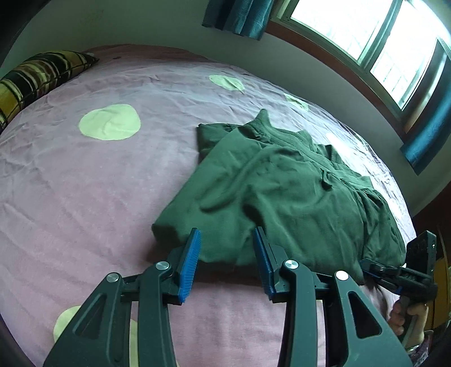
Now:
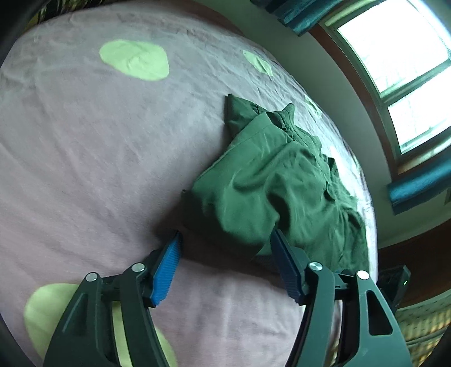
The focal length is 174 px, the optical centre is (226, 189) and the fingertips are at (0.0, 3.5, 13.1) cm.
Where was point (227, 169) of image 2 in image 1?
[185, 198]
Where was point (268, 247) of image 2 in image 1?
[250, 255]
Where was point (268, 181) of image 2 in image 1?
[240, 195]
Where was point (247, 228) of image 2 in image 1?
[215, 245]
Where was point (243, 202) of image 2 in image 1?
[210, 221]
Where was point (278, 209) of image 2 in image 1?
[253, 218]
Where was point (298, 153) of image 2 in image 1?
[272, 156]
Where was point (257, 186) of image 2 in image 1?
[226, 202]
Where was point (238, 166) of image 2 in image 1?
[198, 191]
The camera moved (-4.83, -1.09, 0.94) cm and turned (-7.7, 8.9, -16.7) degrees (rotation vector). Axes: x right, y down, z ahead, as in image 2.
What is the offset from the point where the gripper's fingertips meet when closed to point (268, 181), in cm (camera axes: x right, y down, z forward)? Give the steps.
Match in image 1: (240, 195)
Lens distortion: small
Without the rotation = (240, 195) rotated by (7.7, -8.9, 16.7) degrees = (214, 172)
Disparity in x = 214 − 268 = -54 px
Pixels from centre = 214 − 226 = -12 px
Depth = (focal length × move right − pixels from centre × move ahead) ÷ disparity = (174 × (-4.83) − (-12) × 0.94) ÷ (-54) = (-840.42 − (-11.28)) ÷ (-54) = -829.14 ÷ (-54) = 15.4 cm
Right of the camera = (x − centre x) × depth ÷ focal length = (268 − 226) × 15.4 ÷ 174 = 3.7 cm
Down from the camera = (y − centre y) × depth ÷ focal length = (181 − 189) × 15.4 ÷ 174 = -0.7 cm
From the fingertips = (right, down, depth) − fingertips = (3.7, -0.7, 15.4) − (0.0, 3.5, 13.1) = (3.7, -4.2, 2.3) cm
Would the fingertips close on that exact spot? no
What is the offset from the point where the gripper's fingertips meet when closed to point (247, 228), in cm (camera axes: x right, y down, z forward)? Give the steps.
Match in image 1: (215, 245)
Lens distortion: small
Without the rotation = (215, 245) rotated by (7.7, -8.9, 16.7) degrees = (176, 212)
Disparity in x = 176 − 247 = -71 px
Pixels from centre = 176 − 226 = -50 px
Depth = (focal length × move right − pixels from centre × move ahead) ÷ disparity = (174 × (-4.83) − (-50) × 0.94) ÷ (-71) = (-840.42 − (-47)) ÷ (-71) = -793.42 ÷ (-71) = 11.2 cm
Right of the camera = (x − centre x) × depth ÷ focal length = (247 − 226) × 11.2 ÷ 174 = 1.4 cm
Down from the camera = (y − centre y) × depth ÷ focal length = (228 − 189) × 11.2 ÷ 174 = 2.5 cm
From the fingertips = (right, down, depth) − fingertips = (1.4, 2.5, 11.2) − (0.0, 3.5, 13.1) = (1.4, -1.0, -1.9) cm
Would the fingertips close on that exact spot? maybe
